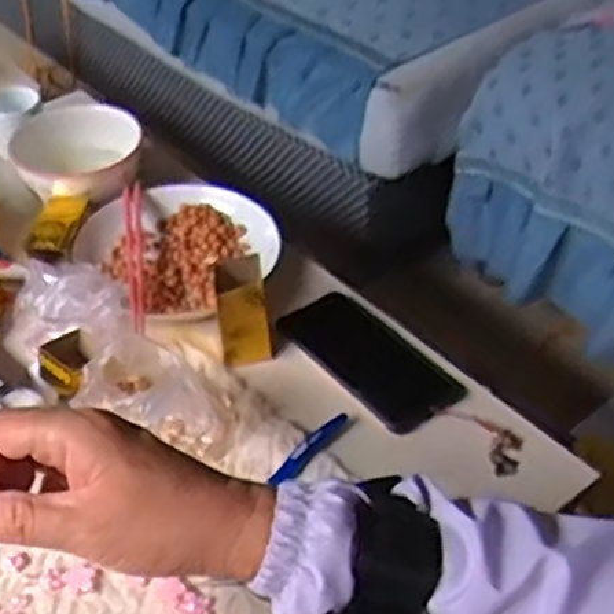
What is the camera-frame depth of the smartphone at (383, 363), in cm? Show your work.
Opposite edges: (303, 306), (437, 416)
Real size parallel to the image plane ≈ 15.1 cm
Apparent size = √((437 - 303)² + (416 - 306)²) = 173 px
Focal length ≈ 840 px
Distance from the camera = focal length · real size / apparent size = 840 · 15.1 / 173 = 73.3 cm
